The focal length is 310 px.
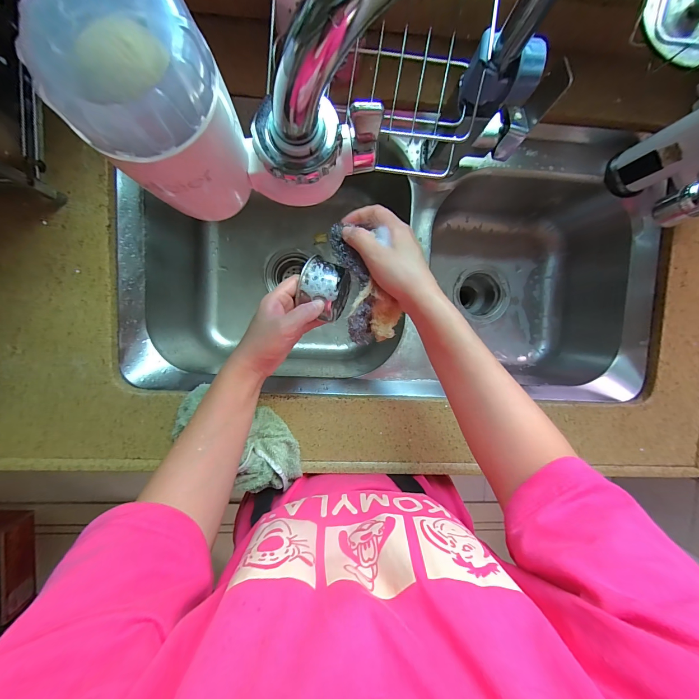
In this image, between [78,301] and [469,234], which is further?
[469,234]

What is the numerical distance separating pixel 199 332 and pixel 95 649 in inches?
17.46

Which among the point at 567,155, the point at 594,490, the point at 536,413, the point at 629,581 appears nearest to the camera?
the point at 629,581

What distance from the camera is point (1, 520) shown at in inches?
40.83

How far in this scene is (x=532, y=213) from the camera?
21.52 inches

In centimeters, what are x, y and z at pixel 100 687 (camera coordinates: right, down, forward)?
(-11.6, 15.7, 14.6)

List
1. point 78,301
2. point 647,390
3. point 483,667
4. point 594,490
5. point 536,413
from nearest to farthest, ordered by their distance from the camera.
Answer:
point 483,667, point 594,490, point 536,413, point 78,301, point 647,390

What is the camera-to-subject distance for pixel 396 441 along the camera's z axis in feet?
1.361

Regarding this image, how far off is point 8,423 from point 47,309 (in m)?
0.151

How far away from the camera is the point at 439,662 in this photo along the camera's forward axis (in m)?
0.156

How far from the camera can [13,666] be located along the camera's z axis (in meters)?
0.153

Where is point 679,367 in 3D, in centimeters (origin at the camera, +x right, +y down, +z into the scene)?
(44.4, 2.4, 42.3)

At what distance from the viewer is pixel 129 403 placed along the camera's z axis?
1.287 ft

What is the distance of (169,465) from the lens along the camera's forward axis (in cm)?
26.7

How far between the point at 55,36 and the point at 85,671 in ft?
0.886

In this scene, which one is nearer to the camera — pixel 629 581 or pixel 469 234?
pixel 629 581

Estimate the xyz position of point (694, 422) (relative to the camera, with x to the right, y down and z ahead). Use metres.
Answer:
(0.470, 0.099, 0.429)

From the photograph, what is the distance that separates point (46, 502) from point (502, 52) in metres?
1.731

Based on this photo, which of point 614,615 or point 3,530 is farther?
point 3,530

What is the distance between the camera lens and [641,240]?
1.437 ft

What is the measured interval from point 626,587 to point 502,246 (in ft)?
1.779

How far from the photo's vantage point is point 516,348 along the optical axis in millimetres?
596

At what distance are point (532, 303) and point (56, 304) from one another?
735 mm
